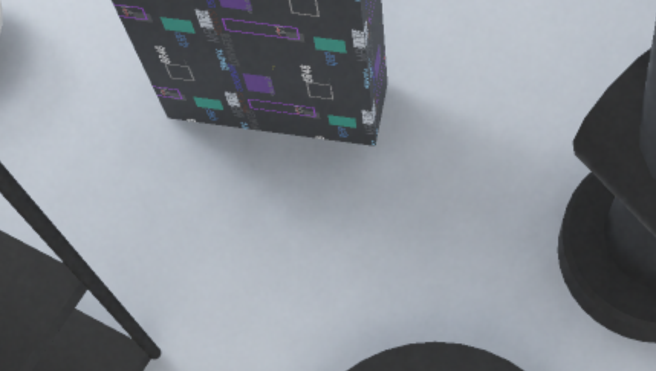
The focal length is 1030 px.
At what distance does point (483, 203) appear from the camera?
2.425 feet

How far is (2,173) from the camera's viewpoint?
0.460 metres

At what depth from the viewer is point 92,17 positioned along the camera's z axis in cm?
83.8

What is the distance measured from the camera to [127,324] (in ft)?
2.111

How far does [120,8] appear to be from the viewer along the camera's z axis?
26.21 inches

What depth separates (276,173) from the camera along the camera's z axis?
765mm

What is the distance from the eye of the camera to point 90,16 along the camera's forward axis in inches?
33.02

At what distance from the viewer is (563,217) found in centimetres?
70.6
